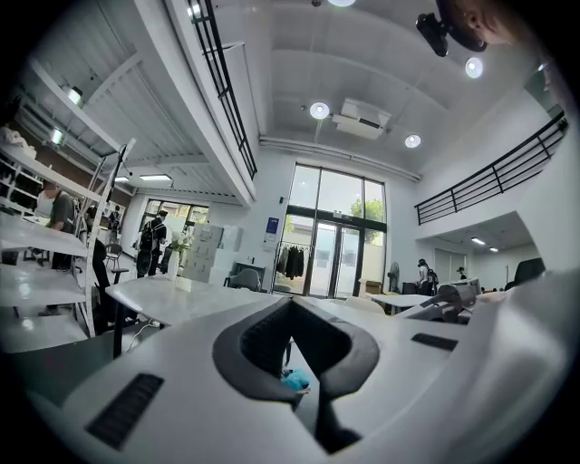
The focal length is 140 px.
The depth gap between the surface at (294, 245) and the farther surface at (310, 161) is 0.63 m.
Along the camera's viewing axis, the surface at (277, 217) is 4.03 m out.
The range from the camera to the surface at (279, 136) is 4.35 m.
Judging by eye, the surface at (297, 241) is 4.11 m from the camera.
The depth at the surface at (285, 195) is 4.20 m.
